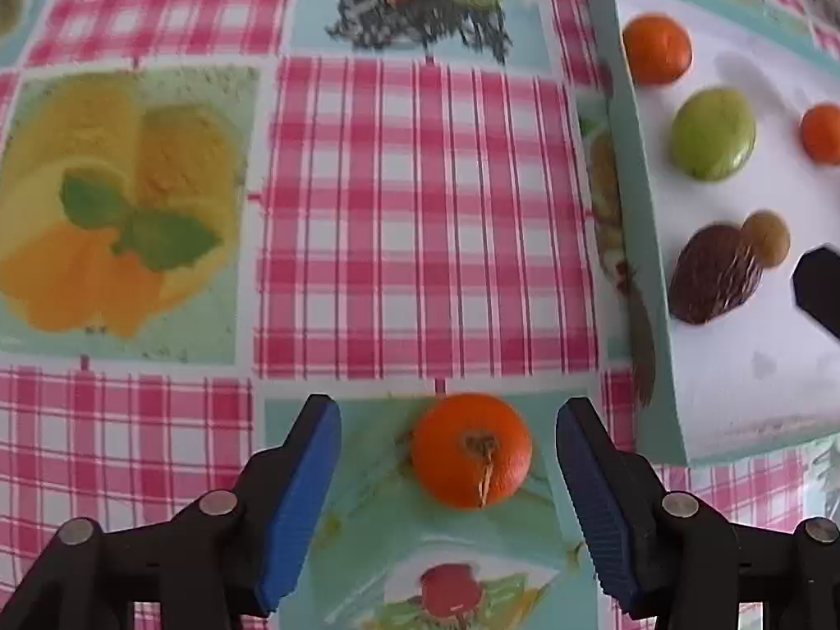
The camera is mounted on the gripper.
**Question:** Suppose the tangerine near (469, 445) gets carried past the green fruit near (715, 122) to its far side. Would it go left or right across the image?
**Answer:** right

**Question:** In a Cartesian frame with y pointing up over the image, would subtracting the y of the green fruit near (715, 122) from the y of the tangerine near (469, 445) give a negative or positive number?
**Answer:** negative

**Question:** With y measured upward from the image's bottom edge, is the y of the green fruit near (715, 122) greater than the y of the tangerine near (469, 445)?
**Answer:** yes

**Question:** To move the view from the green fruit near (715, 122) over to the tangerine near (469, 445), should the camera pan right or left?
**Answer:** left

